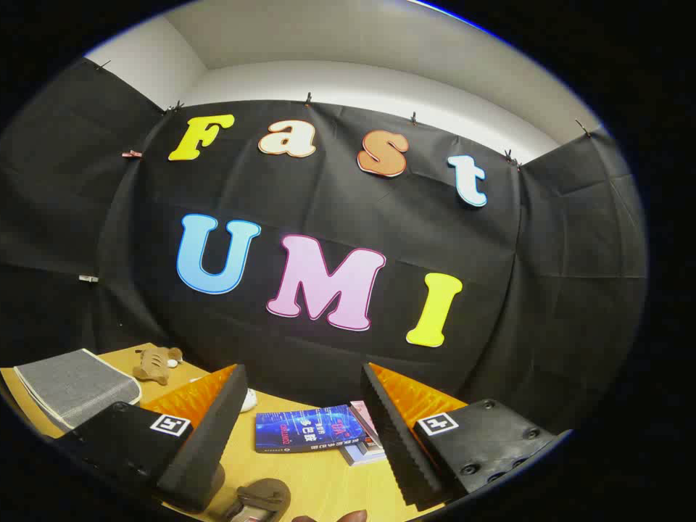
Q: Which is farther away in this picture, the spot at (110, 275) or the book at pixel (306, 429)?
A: the spot at (110, 275)
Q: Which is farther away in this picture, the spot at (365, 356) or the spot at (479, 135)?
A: the spot at (479, 135)
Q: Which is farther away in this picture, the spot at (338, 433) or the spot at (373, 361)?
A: the spot at (373, 361)
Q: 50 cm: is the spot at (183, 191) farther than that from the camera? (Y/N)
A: Y
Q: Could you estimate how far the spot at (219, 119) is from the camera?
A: around 87.8 cm
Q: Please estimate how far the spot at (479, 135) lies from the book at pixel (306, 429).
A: around 153.7 cm
